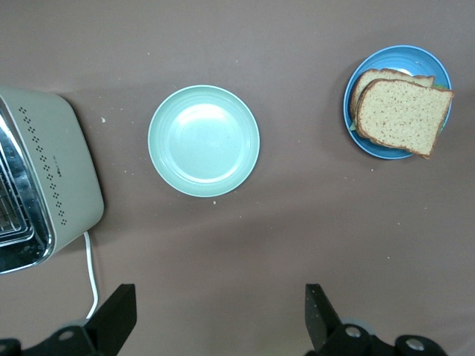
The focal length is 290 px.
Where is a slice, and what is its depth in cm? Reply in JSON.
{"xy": [401, 114], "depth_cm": 48.0}
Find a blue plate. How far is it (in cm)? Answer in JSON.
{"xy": [203, 131], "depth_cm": 52.6}
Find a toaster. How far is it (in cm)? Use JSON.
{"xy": [52, 202], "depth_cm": 38.7}
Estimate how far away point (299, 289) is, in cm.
60.1
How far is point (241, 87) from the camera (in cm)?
52.0
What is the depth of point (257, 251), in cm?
58.1
